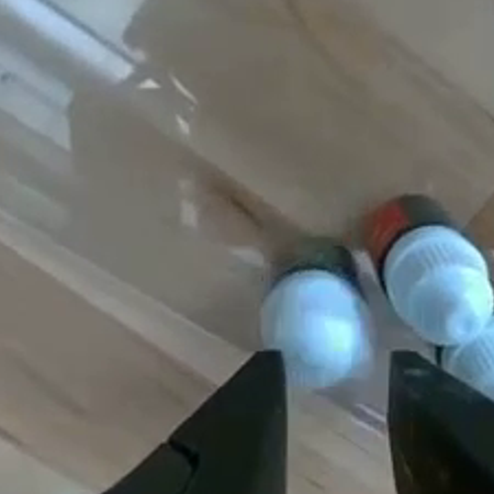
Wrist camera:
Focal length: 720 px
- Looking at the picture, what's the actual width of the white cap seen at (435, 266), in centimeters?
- approximately 1.7 cm
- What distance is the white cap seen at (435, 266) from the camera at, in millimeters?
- approximately 121 mm
